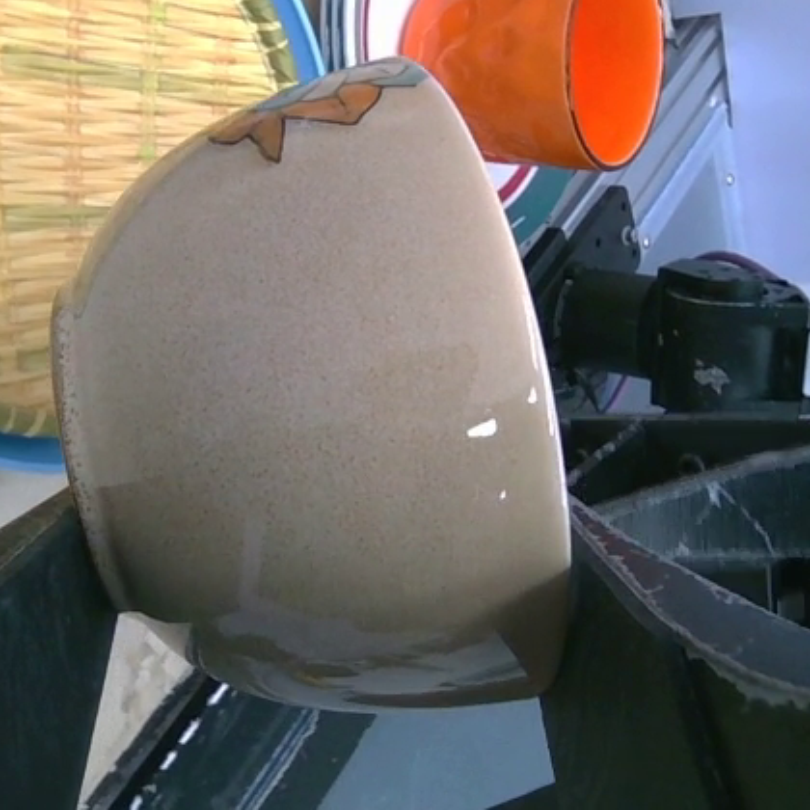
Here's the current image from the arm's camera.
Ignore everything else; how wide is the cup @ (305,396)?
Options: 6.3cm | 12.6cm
6.3cm

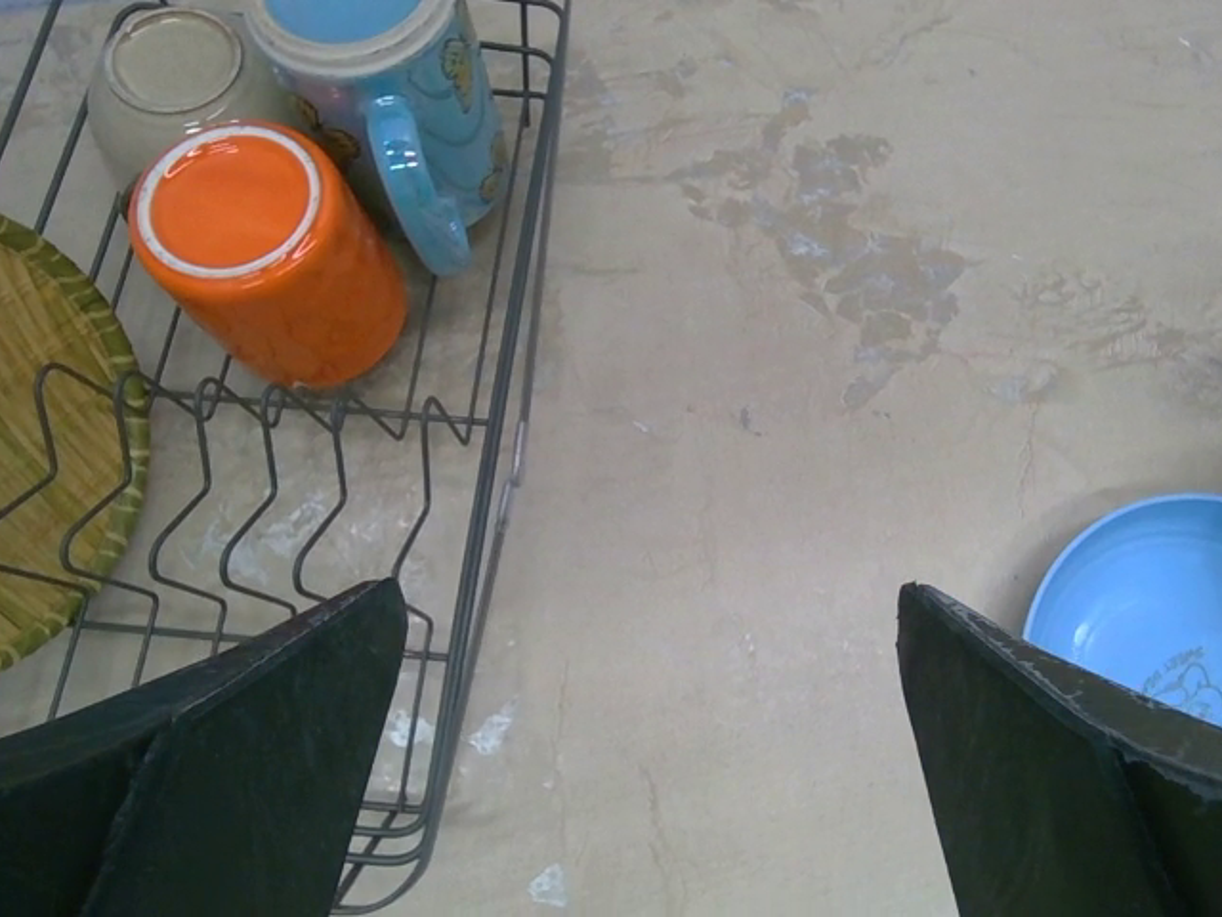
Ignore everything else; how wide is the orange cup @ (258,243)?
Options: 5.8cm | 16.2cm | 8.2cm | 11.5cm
8.2cm

